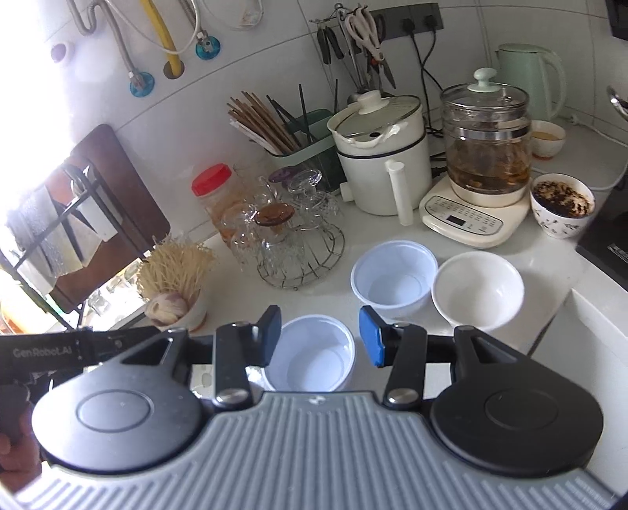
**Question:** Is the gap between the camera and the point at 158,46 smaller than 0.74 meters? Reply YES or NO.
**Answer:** YES

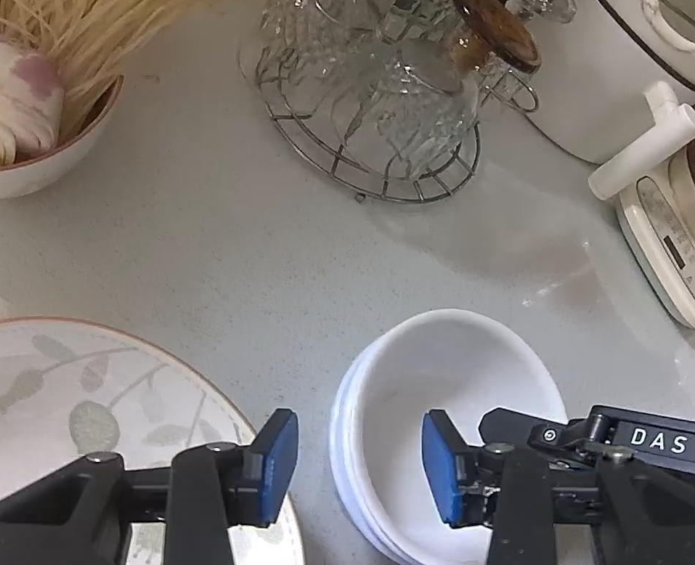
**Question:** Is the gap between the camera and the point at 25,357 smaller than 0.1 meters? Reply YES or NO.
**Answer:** NO

